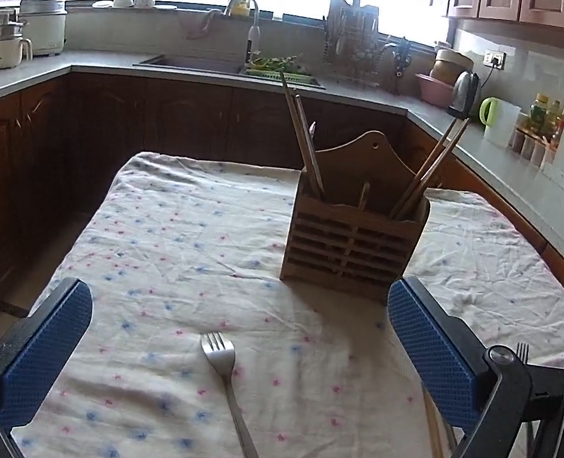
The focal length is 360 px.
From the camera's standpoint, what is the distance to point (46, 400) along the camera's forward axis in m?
0.228

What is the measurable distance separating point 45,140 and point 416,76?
70.18 inches

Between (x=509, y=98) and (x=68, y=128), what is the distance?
2.019m

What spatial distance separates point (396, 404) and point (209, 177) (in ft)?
1.591

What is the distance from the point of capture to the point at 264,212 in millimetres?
563

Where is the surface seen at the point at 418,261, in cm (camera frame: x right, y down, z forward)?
(20.6, 5.3, 52.0)

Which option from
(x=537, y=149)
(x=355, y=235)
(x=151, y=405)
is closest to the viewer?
(x=151, y=405)

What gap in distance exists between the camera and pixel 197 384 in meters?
0.290

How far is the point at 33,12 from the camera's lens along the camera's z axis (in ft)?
3.846

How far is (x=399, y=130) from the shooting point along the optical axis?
140.2cm

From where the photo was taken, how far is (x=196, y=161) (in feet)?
2.177

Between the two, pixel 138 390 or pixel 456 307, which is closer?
pixel 138 390

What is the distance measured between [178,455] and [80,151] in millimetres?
1506

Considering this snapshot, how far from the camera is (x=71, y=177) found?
145.6cm

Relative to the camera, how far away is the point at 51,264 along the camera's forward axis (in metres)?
1.261

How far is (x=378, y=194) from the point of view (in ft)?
1.376

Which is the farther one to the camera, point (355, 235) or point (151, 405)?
point (355, 235)

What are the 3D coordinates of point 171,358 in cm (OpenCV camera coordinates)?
(-9.6, 12.1, 30.7)

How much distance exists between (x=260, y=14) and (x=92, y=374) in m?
1.871

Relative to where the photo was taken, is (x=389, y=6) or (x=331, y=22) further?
(x=389, y=6)

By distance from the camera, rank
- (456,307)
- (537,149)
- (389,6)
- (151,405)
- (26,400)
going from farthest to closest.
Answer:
(389,6) > (537,149) > (456,307) > (151,405) > (26,400)

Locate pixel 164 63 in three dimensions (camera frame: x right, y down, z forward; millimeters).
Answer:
(-547, -773, 1515)

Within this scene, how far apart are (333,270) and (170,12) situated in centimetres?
174.6
